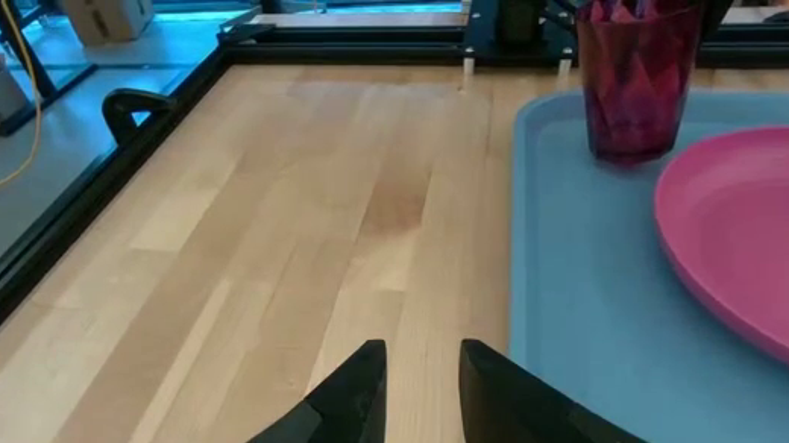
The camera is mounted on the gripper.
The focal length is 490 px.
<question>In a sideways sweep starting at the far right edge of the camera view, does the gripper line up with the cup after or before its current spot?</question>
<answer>Before</answer>
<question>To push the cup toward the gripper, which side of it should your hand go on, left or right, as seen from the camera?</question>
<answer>Right</answer>
